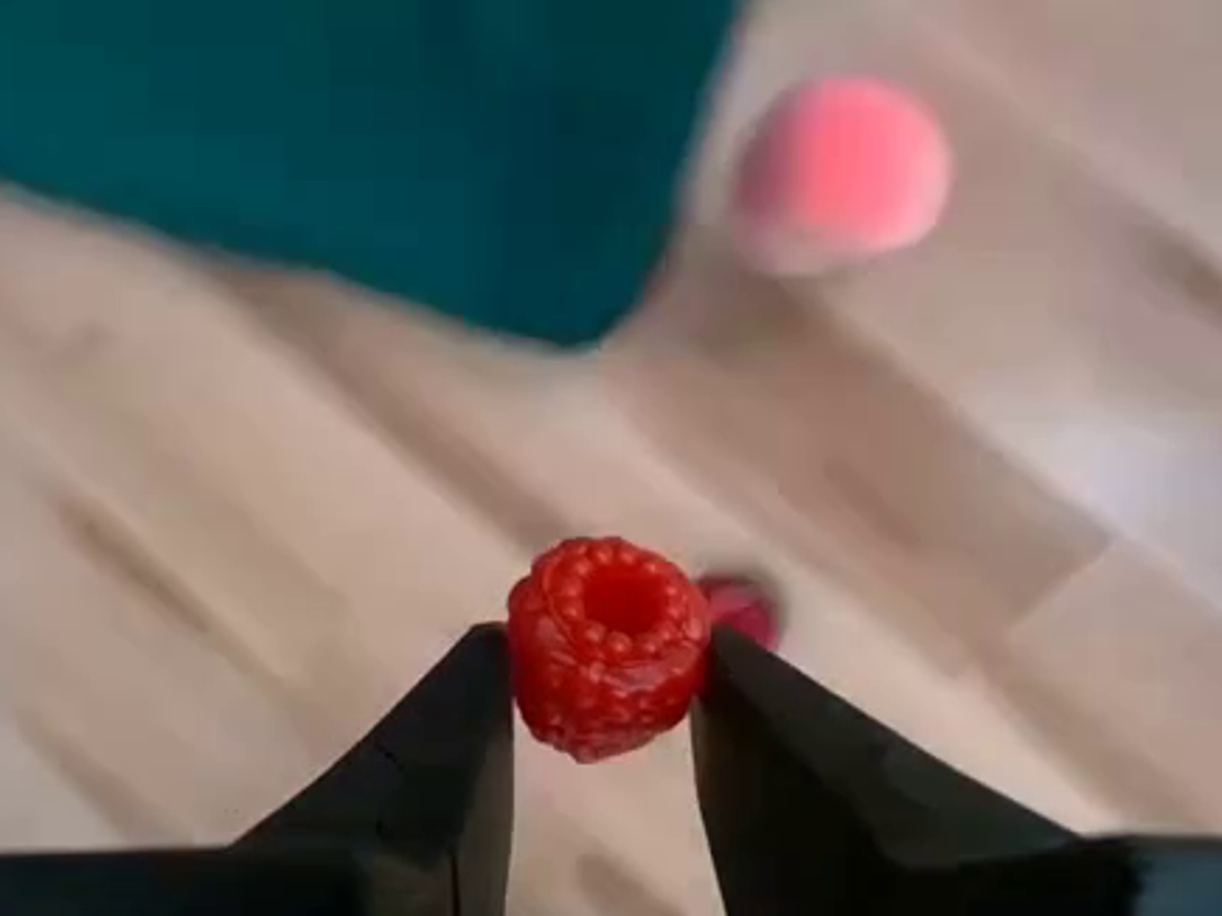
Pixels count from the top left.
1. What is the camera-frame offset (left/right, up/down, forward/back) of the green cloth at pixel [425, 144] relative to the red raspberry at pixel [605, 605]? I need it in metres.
0.029 to the left, 0.084 up and 0.084 forward
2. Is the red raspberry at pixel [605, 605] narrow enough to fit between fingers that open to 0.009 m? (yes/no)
No.
